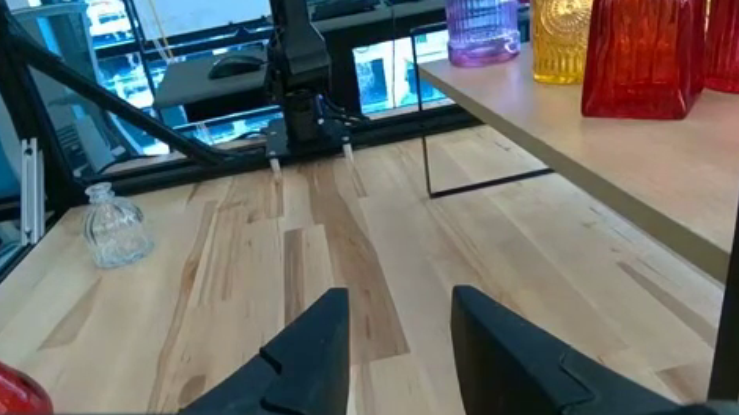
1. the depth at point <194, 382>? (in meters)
0.354 m.
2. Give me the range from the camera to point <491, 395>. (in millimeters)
Looks like 82 mm.
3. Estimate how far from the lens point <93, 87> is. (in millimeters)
Roughly 674 mm.
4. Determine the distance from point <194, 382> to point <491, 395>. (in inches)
~12.7 in
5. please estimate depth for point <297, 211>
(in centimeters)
Roughly 59.4 cm from the viewpoint.
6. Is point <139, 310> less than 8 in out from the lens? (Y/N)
N
